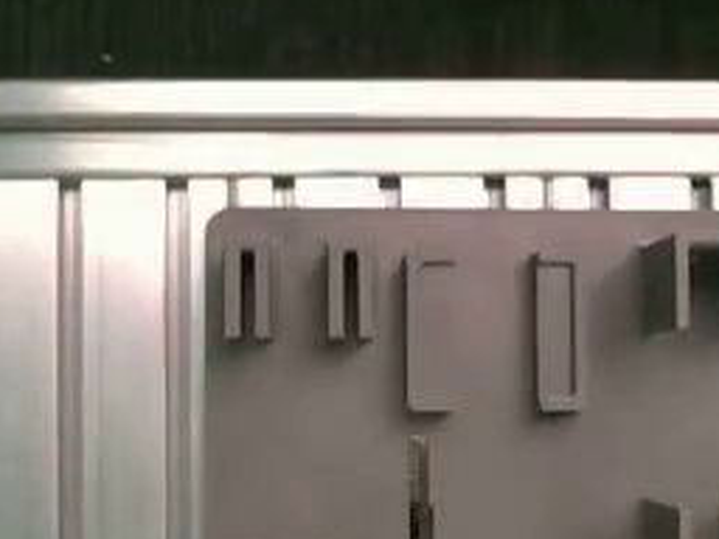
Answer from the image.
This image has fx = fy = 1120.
In camera coordinates, the spot at (681, 4) has a depth of 51.7 inches.
The range from the camera to the spot at (12, 113) is 16.4 inches.
In the real scene, the spot at (147, 1) and the spot at (681, 4) are separated by 24.0 inches, point to point.
The distance separating the spot at (501, 211) and the spot at (582, 408) is roughly 3.1 inches.
Seen from the camera, the spot at (501, 211) lies at a depth of 16.4 inches.
Relative to the camera, the spot at (147, 1) is deeper than the spot at (582, 408) by 34.5 inches.
A string stretched from the spot at (237, 96) to the spot at (12, 259) would measure 4.0 inches.
